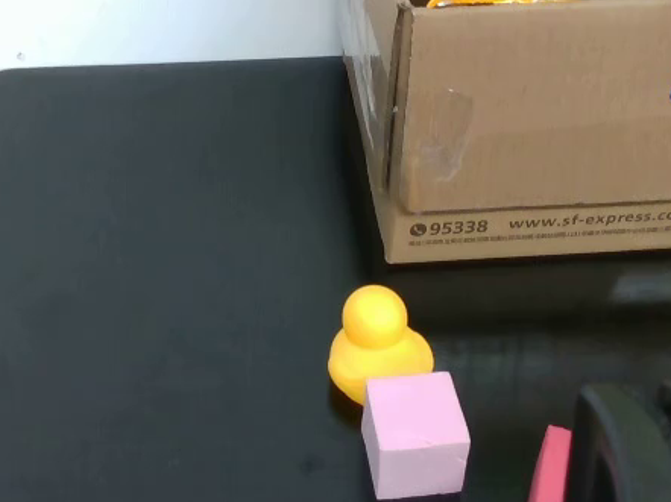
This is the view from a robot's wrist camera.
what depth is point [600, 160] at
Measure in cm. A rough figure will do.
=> Its depth is about 45 cm.
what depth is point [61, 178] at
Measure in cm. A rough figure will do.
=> Its depth is about 54 cm.
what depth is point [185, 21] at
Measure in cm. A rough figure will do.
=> Its depth is about 63 cm.
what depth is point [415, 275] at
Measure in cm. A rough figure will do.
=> Its depth is about 49 cm.
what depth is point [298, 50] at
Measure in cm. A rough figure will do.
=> Its depth is about 65 cm.
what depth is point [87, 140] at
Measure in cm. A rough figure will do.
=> Its depth is about 57 cm.
